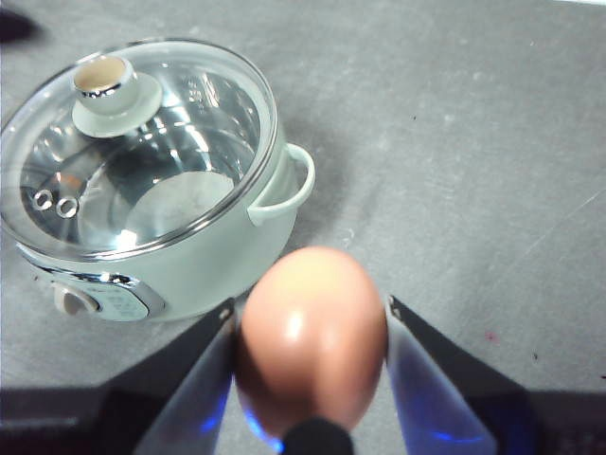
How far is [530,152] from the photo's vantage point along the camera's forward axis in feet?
1.56

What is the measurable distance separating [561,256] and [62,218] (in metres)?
0.46

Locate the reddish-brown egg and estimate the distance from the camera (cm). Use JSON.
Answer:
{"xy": [312, 336], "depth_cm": 10.1}

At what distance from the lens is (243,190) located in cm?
31.5

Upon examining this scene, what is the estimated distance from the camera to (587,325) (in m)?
0.37

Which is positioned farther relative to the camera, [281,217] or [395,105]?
[395,105]

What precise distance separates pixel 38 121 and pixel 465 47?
1.698 feet

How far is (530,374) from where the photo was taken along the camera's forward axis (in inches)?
13.94

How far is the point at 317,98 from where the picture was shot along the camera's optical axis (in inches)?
21.91

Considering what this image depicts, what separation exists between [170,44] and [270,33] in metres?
0.28

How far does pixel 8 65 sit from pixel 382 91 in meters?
0.57

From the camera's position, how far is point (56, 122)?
15.75 inches

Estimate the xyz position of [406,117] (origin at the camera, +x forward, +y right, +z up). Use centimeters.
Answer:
(52.4, 11.8, 13.4)

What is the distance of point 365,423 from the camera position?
13.62 inches

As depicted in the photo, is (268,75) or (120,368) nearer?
(120,368)

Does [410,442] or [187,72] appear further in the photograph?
[187,72]

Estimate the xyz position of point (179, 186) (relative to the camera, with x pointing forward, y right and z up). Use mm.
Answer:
(449, -138, 42)

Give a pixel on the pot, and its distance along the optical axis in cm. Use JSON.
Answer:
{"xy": [204, 261], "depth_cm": 32.5}

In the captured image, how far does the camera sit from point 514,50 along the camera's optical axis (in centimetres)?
57.0
